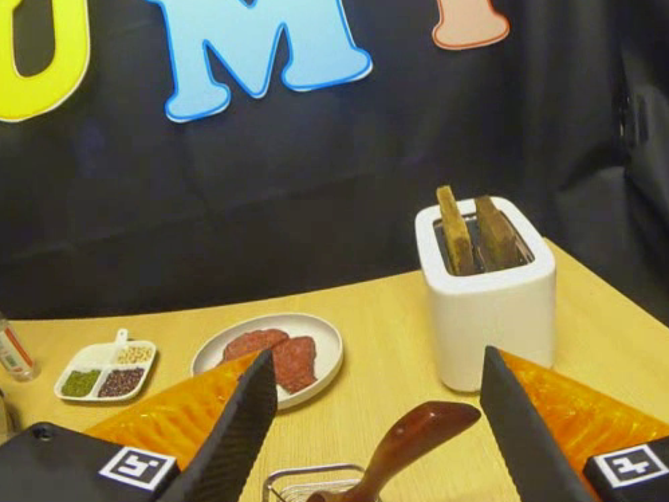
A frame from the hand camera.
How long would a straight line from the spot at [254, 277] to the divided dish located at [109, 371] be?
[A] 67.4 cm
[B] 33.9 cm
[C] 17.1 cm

[B] 33.9 cm

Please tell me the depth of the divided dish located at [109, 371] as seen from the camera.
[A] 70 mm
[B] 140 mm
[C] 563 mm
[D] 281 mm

[C] 563 mm

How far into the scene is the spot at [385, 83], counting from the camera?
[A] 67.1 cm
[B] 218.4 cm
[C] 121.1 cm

[A] 67.1 cm

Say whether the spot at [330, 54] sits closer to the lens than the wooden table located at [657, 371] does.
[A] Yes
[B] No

[B] No

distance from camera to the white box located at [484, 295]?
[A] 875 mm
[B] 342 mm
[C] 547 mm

[B] 342 mm

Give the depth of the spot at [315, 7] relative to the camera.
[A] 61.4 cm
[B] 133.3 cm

[A] 61.4 cm

